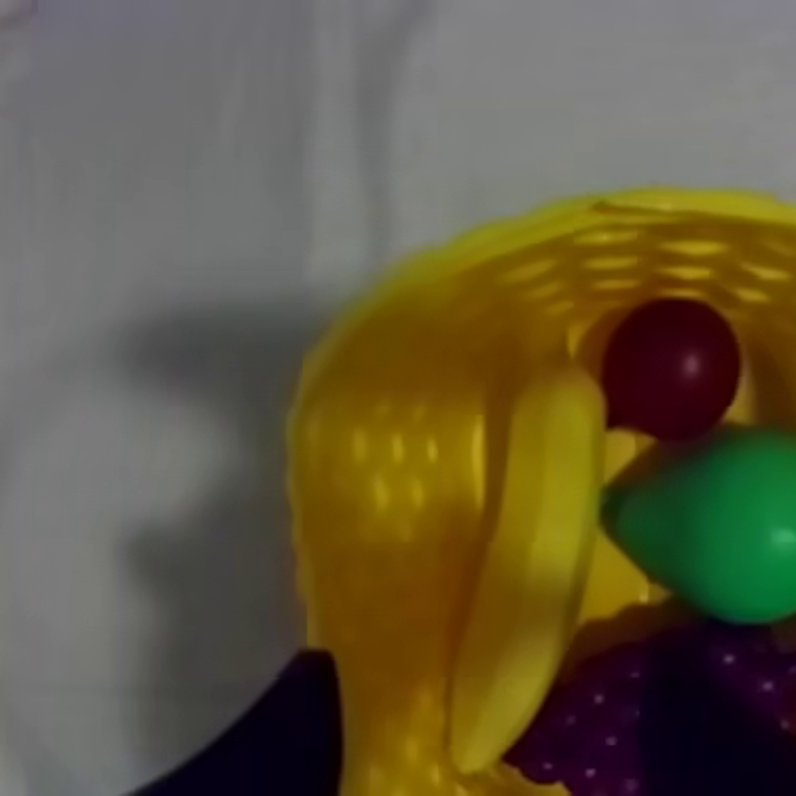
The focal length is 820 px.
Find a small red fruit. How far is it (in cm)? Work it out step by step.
Location: (670, 365)
Endpoints: (671, 299), (671, 441)
Span in the image = 441 - 299 = 142 px
Actual span ≈ 5.0 cm
Distance from the camera = focal length × actual span / span in the image = 820 × 5.0 / 142 = 28.9 cm
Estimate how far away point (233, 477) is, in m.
0.360
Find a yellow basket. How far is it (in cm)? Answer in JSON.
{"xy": [375, 487], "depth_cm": 26.3}
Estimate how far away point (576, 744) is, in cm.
27.9
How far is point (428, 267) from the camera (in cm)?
23.4
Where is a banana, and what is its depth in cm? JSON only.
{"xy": [528, 564], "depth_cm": 26.6}
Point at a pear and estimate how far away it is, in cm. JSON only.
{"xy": [737, 523], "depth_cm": 25.5}
